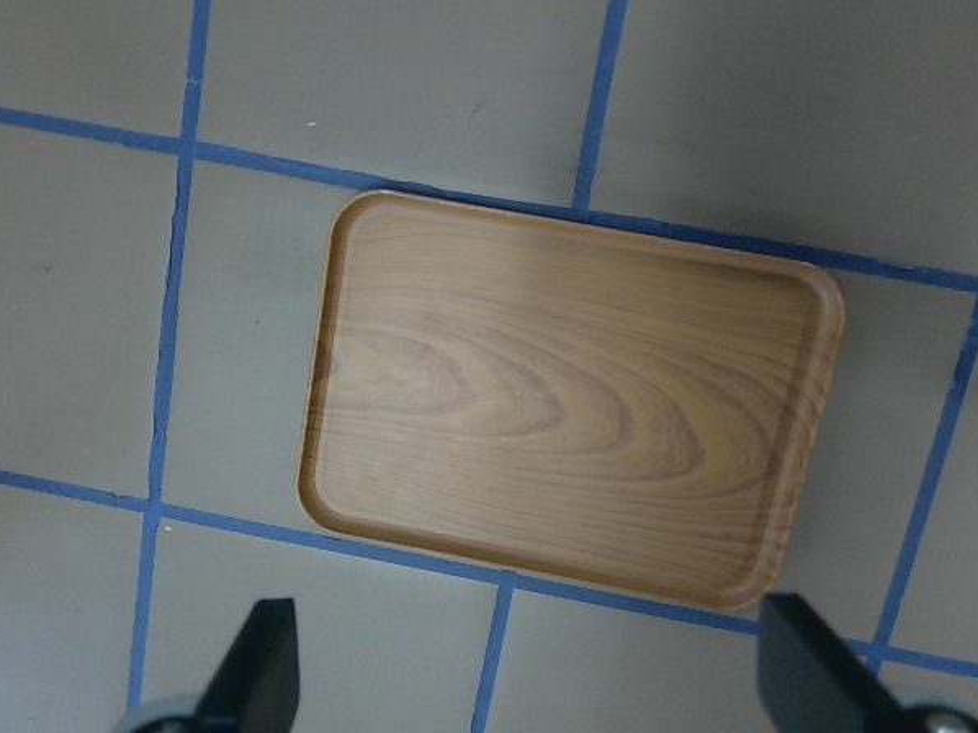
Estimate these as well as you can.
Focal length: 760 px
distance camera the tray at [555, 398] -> 470 millimetres.
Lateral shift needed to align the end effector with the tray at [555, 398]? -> Maybe 44 millimetres right.
